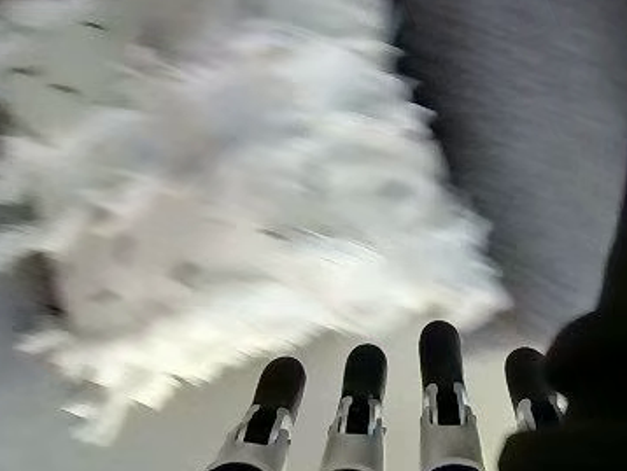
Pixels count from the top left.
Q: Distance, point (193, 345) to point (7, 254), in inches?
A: 7.9 in.
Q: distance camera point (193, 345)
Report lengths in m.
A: 0.481 m.
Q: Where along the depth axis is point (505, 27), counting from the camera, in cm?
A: 42.2 cm.
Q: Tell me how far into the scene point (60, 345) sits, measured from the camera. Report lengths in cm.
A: 52.5 cm.
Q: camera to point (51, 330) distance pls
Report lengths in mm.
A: 536 mm.
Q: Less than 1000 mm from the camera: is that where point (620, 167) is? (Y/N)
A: Y.
